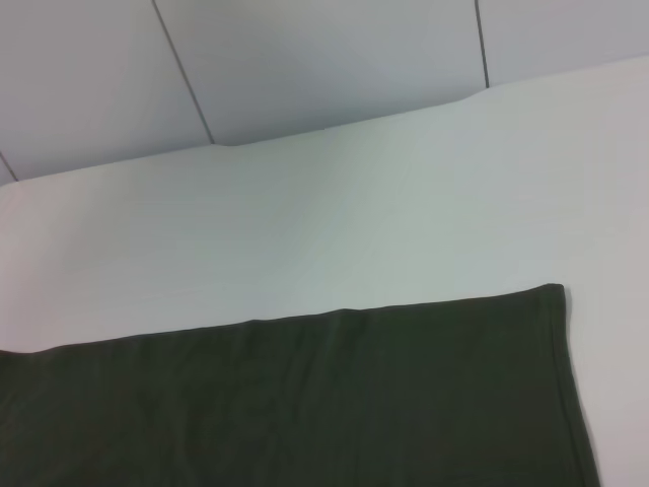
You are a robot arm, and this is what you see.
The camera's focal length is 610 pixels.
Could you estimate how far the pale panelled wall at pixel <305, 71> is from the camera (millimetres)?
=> 820
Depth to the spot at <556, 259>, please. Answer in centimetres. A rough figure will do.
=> 49
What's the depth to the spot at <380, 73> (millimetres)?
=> 801
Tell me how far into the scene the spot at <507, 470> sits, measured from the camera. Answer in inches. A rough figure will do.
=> 14
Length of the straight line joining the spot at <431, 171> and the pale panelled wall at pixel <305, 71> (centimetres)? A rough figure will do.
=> 26
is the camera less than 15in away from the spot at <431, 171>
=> no
